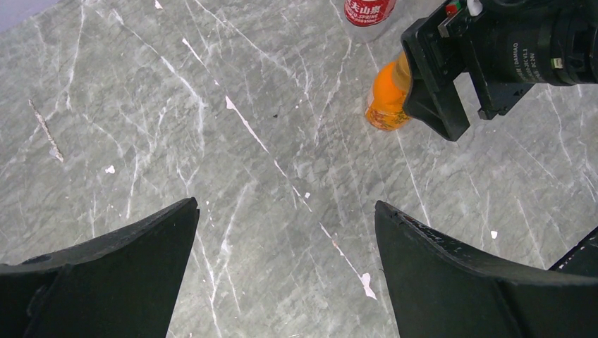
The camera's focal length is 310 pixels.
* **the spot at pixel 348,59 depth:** 43.6 centimeters.
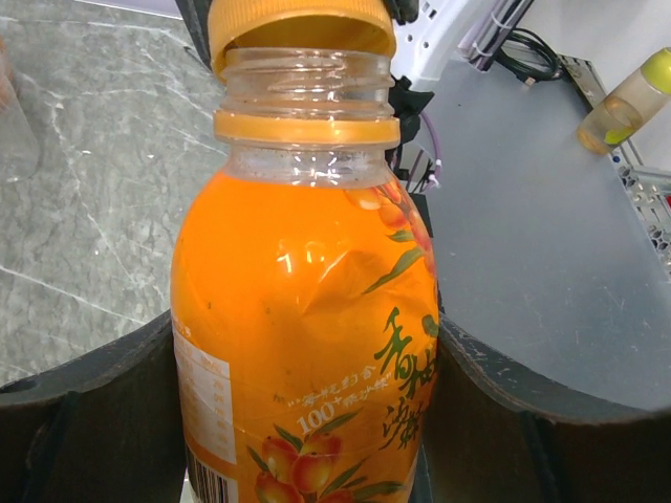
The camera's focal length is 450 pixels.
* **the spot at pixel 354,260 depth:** 8.4 centimeters.
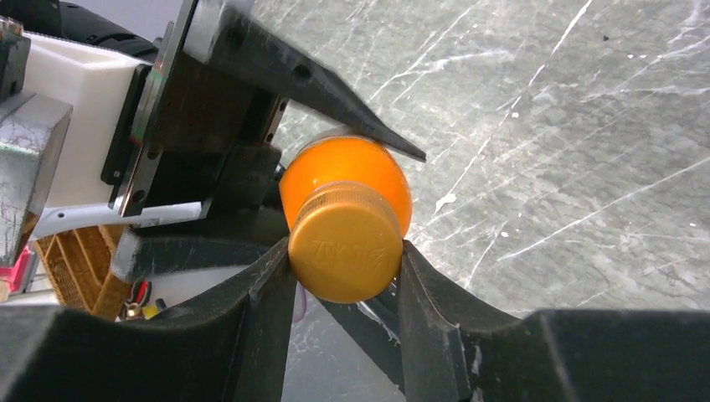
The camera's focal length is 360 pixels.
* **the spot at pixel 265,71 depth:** 14.3 centimeters.
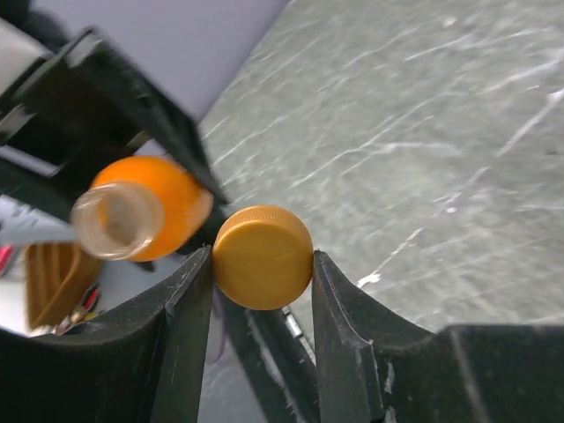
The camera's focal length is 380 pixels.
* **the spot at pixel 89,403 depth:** 5.4 centimeters.
